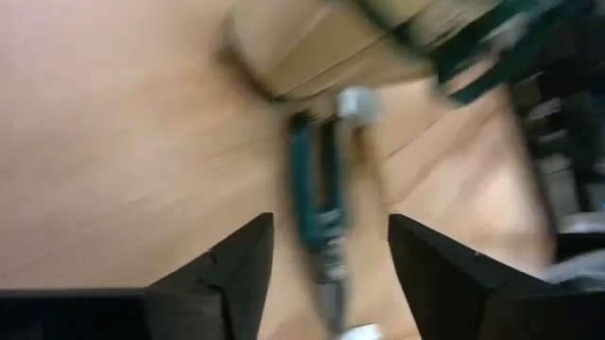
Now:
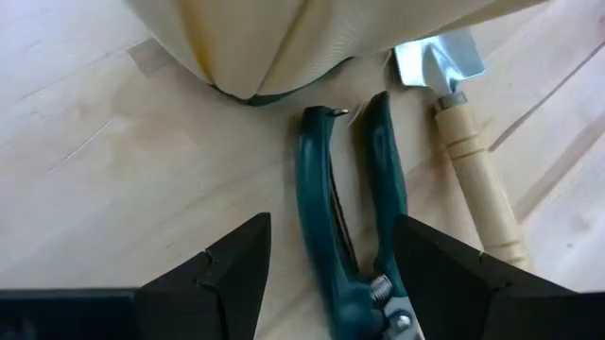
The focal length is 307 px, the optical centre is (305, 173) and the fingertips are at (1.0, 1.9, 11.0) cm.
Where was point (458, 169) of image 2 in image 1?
[370, 166]
